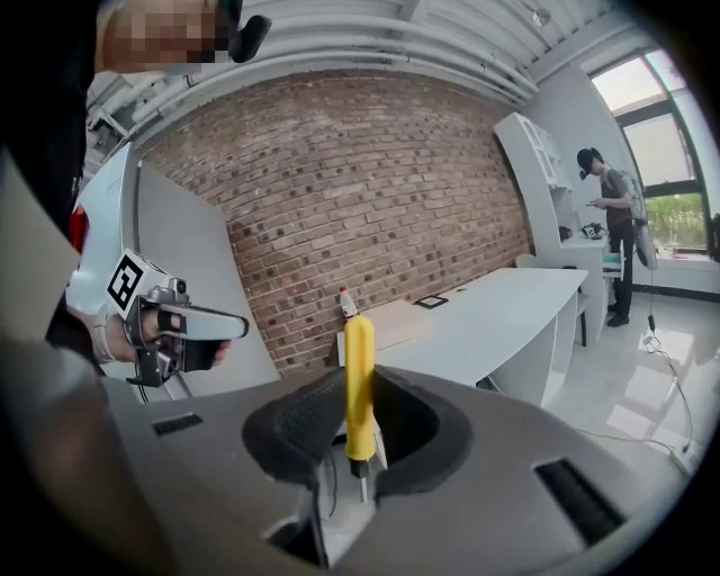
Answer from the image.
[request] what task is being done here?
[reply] Someone seems to be using hand-held grippers to pick up or move a yellow-handled screwdriver.
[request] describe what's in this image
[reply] A fisheye view of a bright room with a brick wall, a white desk, a yellow-handled tool at a dark gripper, another hand-held gripper on the left, and a person standing by the window.
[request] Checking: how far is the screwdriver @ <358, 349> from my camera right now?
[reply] around 10.4 cm
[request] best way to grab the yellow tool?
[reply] By the handle, tip pointing down
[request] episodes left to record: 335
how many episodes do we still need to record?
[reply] There are 335 episodes left to record.
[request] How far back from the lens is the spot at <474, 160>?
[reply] around 99.4 cm
